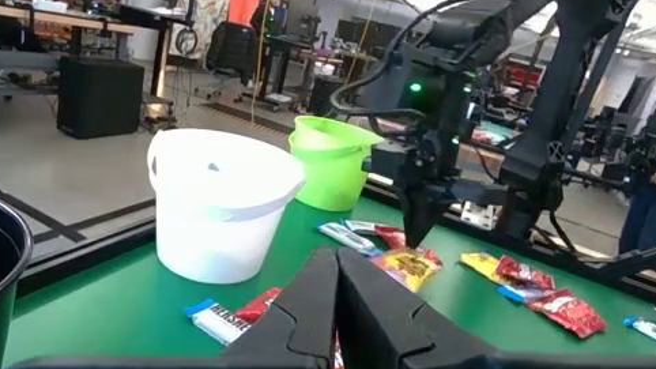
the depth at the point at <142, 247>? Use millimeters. The camera is 441 mm from the point at <142, 247>.
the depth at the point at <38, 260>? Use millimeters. The camera is 354 mm from the point at <38, 260>.
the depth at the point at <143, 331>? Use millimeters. The camera is 329 mm from the point at <143, 331>.
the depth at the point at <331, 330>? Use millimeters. The camera is 66 mm from the point at <331, 330>.
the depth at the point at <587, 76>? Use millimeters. The camera is 665 mm from the point at <587, 76>.
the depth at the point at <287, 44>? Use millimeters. The camera is 4798 mm from the point at <287, 44>.
